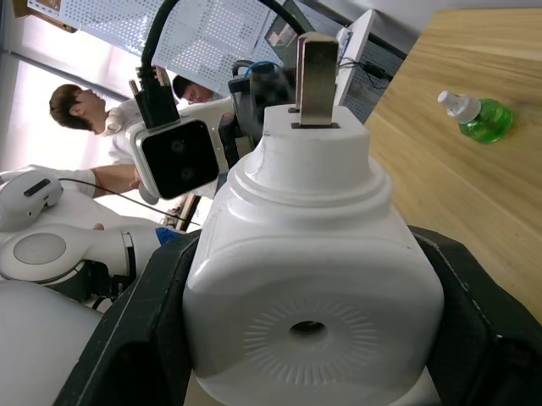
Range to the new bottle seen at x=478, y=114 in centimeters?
35.8
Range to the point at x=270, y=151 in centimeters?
6.8
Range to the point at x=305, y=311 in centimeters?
6.9
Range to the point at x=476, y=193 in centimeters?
36.3
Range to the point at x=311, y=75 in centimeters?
7.0
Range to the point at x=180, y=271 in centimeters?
7.3
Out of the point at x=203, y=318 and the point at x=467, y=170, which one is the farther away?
point at x=467, y=170
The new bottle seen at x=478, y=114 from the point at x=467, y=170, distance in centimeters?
6.5
